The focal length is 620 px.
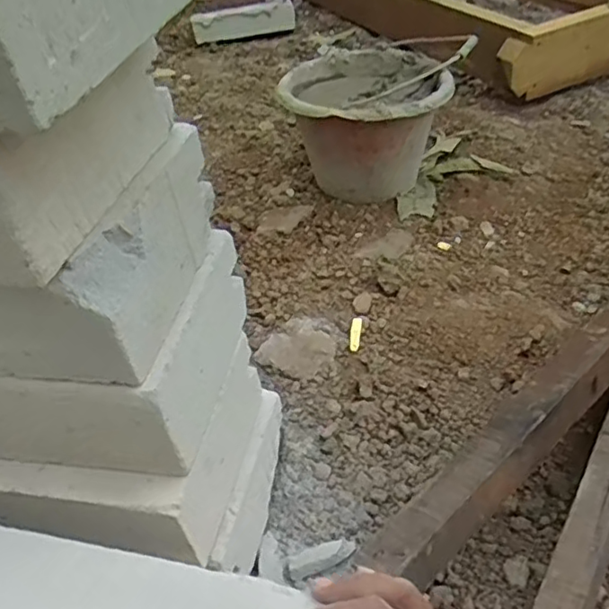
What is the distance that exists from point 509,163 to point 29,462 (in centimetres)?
101.7

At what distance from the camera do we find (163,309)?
0.47 m

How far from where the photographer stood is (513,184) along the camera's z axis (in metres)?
1.17

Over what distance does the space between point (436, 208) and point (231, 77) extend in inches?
36.26

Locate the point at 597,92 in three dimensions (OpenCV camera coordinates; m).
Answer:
(0.680, -0.491, 1.449)

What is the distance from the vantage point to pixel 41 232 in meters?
0.36

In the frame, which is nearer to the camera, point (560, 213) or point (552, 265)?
point (552, 265)

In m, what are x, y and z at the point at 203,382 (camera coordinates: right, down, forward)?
(-0.084, 0.065, 0.519)

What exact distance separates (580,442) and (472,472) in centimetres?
22.0

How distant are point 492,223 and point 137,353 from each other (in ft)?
2.65

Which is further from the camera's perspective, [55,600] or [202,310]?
[202,310]

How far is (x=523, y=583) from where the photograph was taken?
631 mm

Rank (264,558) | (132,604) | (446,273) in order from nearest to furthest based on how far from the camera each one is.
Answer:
(132,604) → (264,558) → (446,273)

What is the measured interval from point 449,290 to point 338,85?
1.553ft

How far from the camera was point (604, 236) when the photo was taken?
1041mm

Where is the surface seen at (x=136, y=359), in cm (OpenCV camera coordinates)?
(-11.4, 3.7, 42.4)

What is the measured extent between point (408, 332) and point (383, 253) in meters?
0.18

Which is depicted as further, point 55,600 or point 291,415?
point 291,415

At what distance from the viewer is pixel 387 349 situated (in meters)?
0.86

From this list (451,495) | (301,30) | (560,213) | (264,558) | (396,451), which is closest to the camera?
(451,495)

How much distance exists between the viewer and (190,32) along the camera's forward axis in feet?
6.73

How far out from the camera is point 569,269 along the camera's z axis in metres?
0.98

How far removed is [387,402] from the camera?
805 mm
